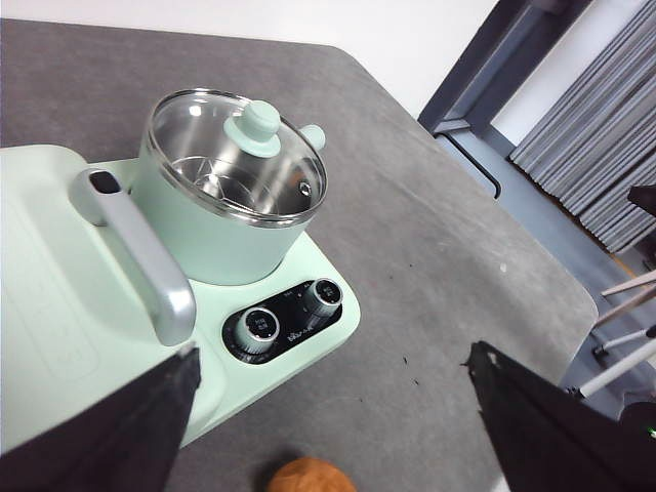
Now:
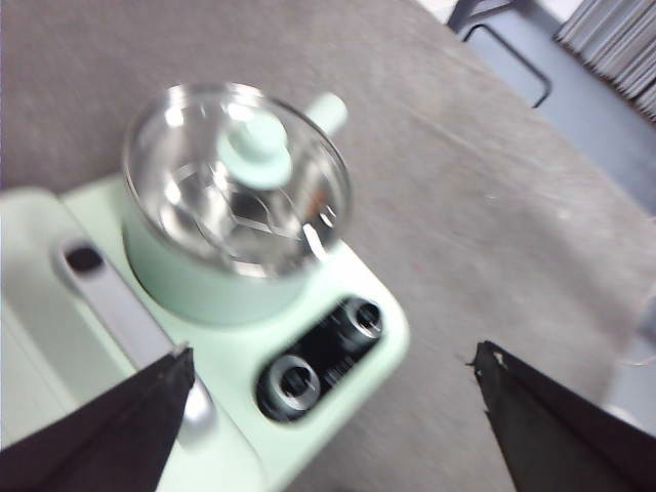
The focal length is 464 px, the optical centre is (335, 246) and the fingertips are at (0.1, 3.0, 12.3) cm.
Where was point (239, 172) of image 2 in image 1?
[240, 143]
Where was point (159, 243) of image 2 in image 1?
[169, 183]
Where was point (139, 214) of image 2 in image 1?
[156, 162]
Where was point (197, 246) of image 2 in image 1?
[199, 191]
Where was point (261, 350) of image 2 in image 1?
[234, 304]
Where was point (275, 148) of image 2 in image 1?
[271, 129]
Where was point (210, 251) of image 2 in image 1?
[208, 197]
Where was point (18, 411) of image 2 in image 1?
[26, 294]
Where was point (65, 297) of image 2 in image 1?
[78, 222]
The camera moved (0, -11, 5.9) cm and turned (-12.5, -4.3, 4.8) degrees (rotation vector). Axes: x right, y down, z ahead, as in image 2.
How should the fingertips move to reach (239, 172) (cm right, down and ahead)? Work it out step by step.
Match in image 1: (240, 143)
Lens distortion: small
With the camera's turn undone = (240, 143) rotated by (12.5, 4.3, -4.8) degrees = (257, 40)
Disparity in y = 40 - 172 = -132 px
Pixels from centre = 40 - 246 = -206 px
Depth = (focal length * move down - pixels from centre * move ahead) / disparity = (464 * (-11) - (-206) * 5.9) / (-132) = (-5104 - (-1215.4)) / (-132) = -3888.6 / (-132) = 29.5 cm
Right of the camera = (x - centre x) * depth / focal length = (239 - 335) * 29.5 / 464 = -6.1 cm
Down from the camera = (y - centre y) * depth / focal length = (172 - 246) * 29.5 / 464 = -4.7 cm
From the fingertips = (right, down, depth) - fingertips = (-6.1, -4.7, 29.5) - (0.1, 3.0, 12.3) = (-6.2, -7.7, 17.2) cm
Between the fingers? no
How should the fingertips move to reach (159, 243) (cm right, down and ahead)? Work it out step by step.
Match in image 1: (169, 183)
Lens distortion: small
With the camera's turn undone = (169, 183) rotated by (12.5, 4.3, -4.8) degrees = (191, 92)
Disparity in y = 92 - 243 = -151 px
Pixels from centre = 92 - 246 = -154 px
Depth = (focal length * move down - pixels from centre * move ahead) / disparity = (464 * (-11) - (-154) * 5.9) / (-151) = (-5104 - (-908.6)) / (-151) = -4195.4 / (-151) = 27.8 cm
Right of the camera = (x - centre x) * depth / focal length = (159 - 335) * 27.8 / 464 = -10.5 cm
Down from the camera = (y - centre y) * depth / focal length = (243 - 246) * 27.8 / 464 = -0.2 cm
From the fingertips = (right, down, depth) - fingertips = (-10.5, -0.2, 27.8) - (0.1, 3.0, 12.3) = (-10.6, -3.2, 15.5) cm
Between the fingers? no
